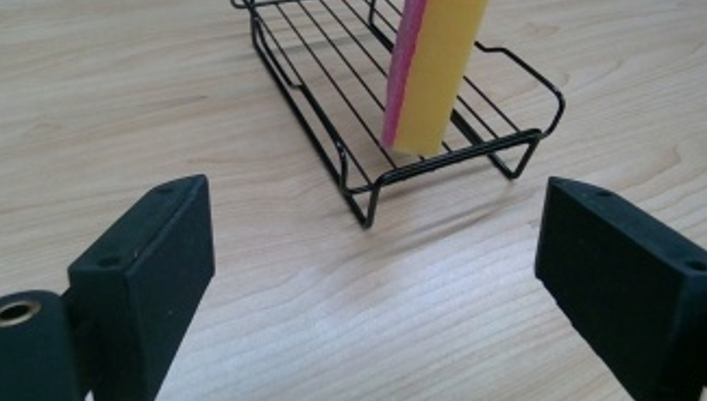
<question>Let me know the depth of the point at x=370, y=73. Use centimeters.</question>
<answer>36.2 centimeters, roughly.</answer>
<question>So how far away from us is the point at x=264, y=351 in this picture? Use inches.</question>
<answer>Roughly 8.5 inches.</answer>
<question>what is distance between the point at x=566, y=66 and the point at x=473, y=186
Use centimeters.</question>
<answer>Estimated: 18.1 centimeters.</answer>
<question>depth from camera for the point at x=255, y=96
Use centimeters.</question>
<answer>Depth: 32.6 centimeters.</answer>
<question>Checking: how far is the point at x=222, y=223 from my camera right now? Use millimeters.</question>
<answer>Roughly 256 millimeters from the viewpoint.</answer>
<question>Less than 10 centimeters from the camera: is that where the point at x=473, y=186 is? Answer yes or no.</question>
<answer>no</answer>
